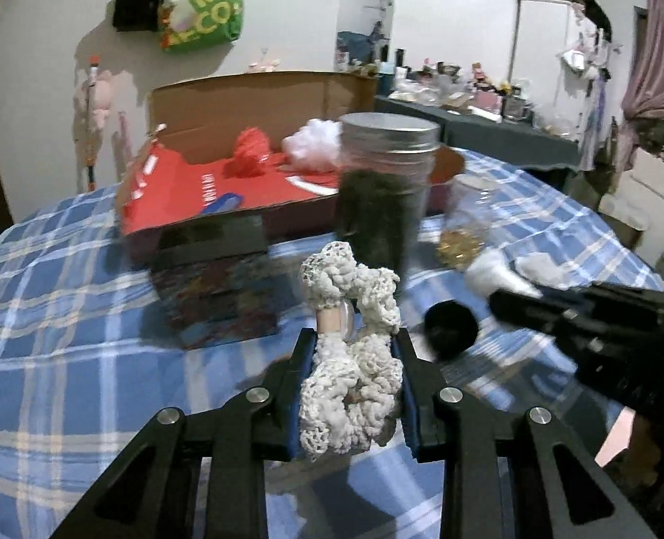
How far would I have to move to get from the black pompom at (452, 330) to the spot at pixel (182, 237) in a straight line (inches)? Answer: Somewhere around 6.5 in.
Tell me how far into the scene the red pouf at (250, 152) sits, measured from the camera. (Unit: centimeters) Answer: 35.6 cm from the camera.
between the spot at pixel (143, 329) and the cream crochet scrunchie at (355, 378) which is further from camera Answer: The spot at pixel (143, 329) is further away.
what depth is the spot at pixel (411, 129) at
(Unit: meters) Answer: It's 0.135 m away.
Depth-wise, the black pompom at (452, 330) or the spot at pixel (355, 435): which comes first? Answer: The nearer one is the spot at pixel (355, 435).
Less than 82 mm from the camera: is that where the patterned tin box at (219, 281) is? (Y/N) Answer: N
